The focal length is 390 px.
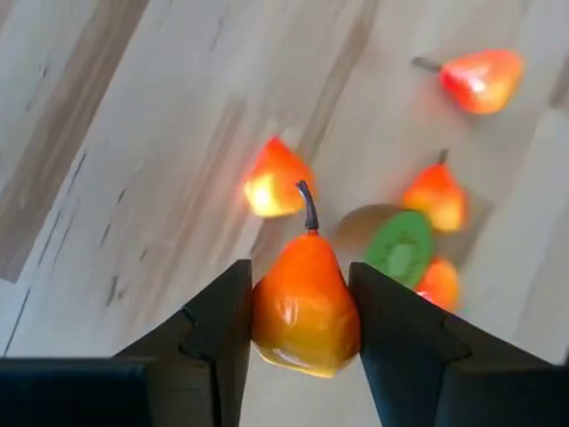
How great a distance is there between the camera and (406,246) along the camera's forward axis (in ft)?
0.573

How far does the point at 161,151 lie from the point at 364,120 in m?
0.102

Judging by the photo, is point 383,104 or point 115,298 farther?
point 383,104

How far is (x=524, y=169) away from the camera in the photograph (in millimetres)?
236

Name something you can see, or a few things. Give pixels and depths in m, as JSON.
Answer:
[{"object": "small orange-red toy pear", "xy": [305, 305], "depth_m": 0.087}, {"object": "halved green kiwi", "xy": [398, 244], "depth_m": 0.172}, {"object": "small orange pear", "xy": [435, 195], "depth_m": 0.188}]

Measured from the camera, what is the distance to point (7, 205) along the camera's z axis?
0.148m

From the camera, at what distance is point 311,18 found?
185 mm

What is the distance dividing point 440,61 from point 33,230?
0.708 ft

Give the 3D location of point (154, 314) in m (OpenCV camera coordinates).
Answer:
(-0.059, 0.046, 0.171)

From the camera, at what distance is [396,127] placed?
8.08 inches

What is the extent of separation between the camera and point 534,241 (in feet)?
0.797

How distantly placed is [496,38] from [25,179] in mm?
251

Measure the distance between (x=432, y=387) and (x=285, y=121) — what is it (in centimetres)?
14.4

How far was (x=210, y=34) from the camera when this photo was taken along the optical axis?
0.170 m

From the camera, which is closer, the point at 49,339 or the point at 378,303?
the point at 378,303

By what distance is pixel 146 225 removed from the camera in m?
0.167

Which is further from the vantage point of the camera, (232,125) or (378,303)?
(232,125)

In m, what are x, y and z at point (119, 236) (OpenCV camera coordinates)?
(-0.072, 0.010, 0.163)
